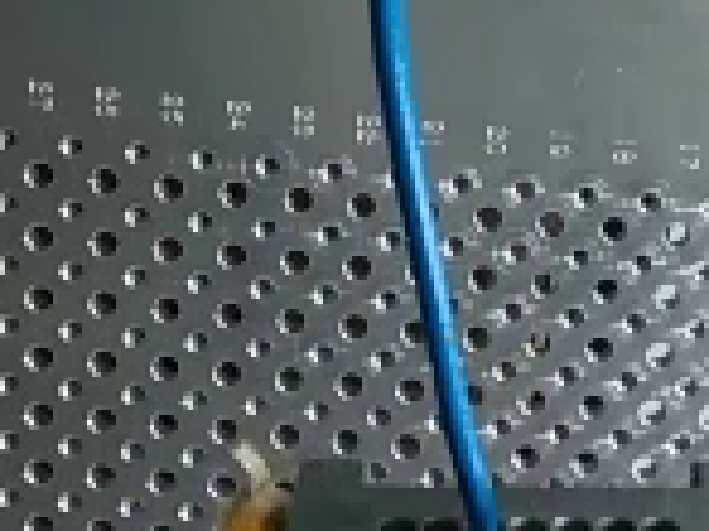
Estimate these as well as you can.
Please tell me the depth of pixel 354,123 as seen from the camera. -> 45.1 cm.
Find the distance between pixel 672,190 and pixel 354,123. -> 10.1 cm.
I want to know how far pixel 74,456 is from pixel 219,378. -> 5.6 cm.
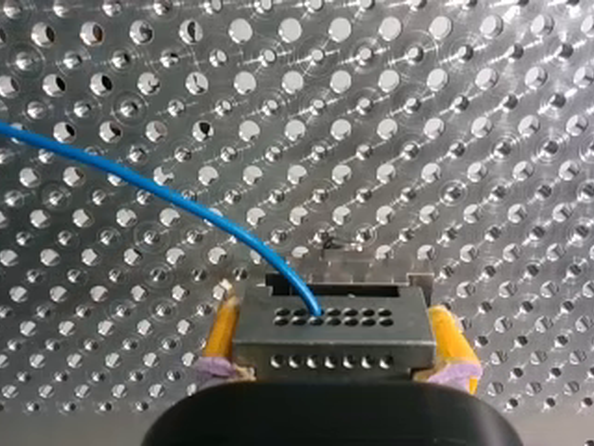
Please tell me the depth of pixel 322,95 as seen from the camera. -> 23.7 cm.
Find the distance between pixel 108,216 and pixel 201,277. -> 5.1 cm.
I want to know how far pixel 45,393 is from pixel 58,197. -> 11.7 cm.
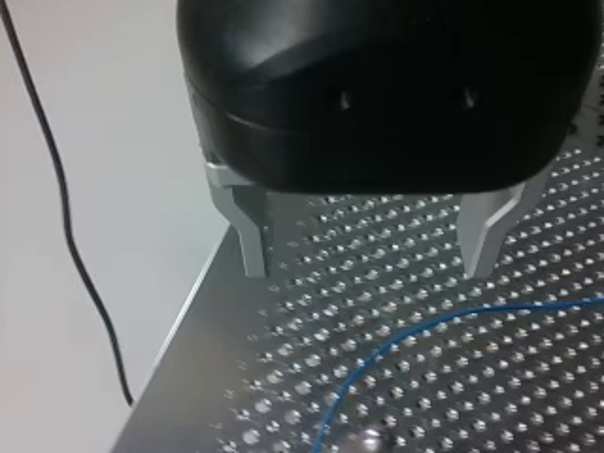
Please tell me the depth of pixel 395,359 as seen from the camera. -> 39.4 cm.
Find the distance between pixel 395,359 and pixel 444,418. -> 5.0 cm.
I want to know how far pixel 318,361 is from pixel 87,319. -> 15.5 cm.
